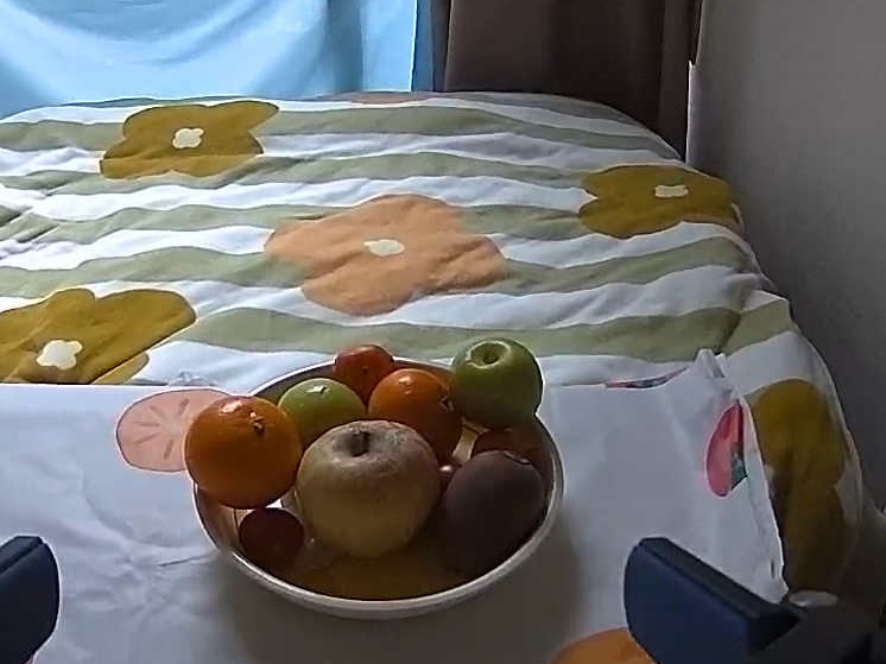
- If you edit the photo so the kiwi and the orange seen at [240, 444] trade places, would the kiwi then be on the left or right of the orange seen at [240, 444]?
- Left
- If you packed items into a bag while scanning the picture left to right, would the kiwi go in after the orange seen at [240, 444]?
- Yes
